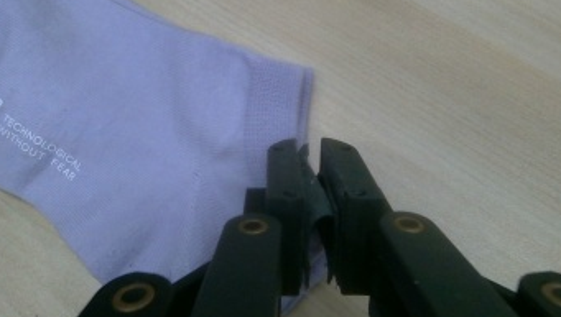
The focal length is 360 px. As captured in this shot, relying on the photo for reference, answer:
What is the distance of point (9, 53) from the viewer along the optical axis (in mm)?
135

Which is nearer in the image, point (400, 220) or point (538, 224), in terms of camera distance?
point (400, 220)

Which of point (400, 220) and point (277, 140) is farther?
point (277, 140)

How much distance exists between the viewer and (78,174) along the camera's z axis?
0.12 m

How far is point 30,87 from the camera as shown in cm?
13.2

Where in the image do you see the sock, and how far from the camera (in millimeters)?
(117,112), 129 millimeters

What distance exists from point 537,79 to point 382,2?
0.06 m

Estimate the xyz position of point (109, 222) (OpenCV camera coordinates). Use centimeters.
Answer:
(-5.7, 2.1, 12.0)

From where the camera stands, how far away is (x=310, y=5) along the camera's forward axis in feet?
0.45

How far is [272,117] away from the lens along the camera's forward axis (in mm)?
108

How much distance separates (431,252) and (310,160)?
55 millimetres

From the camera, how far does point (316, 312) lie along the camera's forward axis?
11.3cm

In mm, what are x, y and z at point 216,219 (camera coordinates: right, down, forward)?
(-18, 17, 99)

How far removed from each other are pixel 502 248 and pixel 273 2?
118 mm

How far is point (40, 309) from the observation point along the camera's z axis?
4.61 inches

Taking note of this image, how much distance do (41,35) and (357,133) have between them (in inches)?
5.03

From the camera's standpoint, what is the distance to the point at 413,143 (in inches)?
4.86

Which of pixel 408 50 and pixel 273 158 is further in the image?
pixel 408 50
